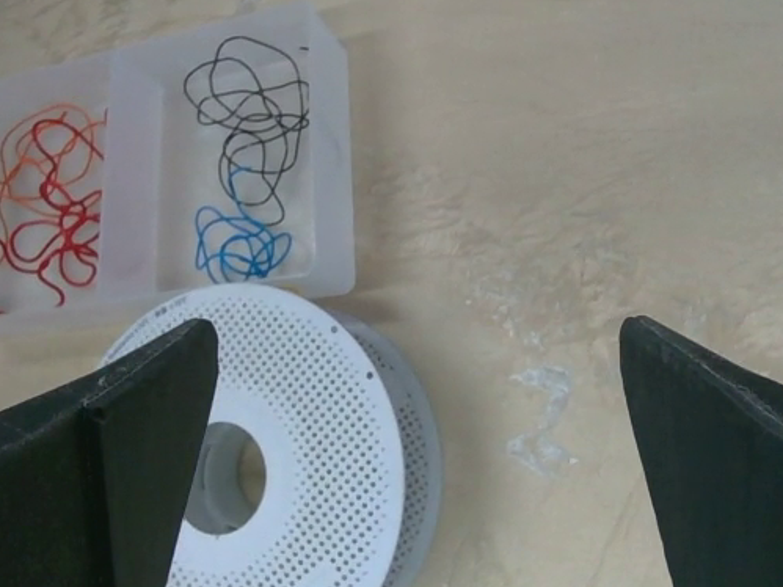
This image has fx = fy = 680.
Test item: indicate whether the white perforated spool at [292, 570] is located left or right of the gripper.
left
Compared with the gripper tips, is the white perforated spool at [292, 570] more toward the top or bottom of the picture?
bottom
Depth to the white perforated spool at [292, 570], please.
32 centimeters
